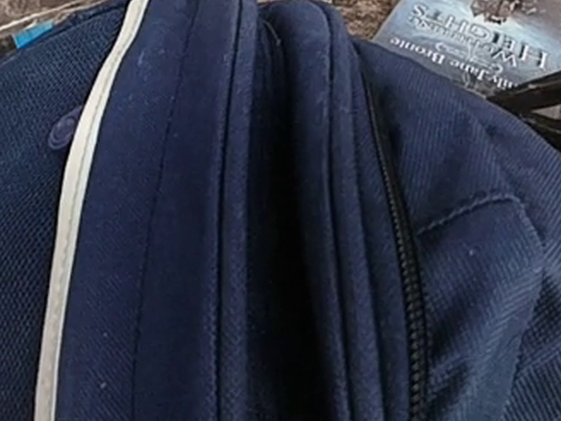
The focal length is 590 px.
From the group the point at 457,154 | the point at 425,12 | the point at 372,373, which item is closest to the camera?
the point at 372,373

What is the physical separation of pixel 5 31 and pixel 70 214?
0.404 metres

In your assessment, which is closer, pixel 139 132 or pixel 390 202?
pixel 390 202

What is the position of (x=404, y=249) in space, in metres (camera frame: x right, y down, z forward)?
(0.020, 0.006, 0.093)

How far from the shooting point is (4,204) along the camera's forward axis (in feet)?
0.439

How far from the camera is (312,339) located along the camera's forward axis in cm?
9.2

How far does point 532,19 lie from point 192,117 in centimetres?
44.1

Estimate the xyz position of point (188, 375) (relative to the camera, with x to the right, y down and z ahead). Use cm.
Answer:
(-1.5, 2.6, 8.9)

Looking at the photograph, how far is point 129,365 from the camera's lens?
0.095m

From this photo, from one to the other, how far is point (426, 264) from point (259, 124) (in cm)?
4.3

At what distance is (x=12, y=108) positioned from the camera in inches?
5.88

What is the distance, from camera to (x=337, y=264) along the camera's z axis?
3.67 inches

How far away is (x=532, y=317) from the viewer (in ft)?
0.314

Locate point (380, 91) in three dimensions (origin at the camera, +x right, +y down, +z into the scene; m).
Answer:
(0.021, -0.025, 0.121)

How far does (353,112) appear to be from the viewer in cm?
11.1

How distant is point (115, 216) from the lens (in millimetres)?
111

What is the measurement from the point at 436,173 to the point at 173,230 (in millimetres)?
49

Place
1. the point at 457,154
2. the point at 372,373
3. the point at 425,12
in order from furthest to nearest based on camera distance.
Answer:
the point at 425,12
the point at 457,154
the point at 372,373

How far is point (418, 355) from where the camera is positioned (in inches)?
3.32

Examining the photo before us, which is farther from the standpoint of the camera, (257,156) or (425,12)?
(425,12)

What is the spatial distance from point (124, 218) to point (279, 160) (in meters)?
0.032

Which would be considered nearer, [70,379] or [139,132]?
[70,379]

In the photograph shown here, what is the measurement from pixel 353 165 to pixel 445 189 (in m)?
0.017
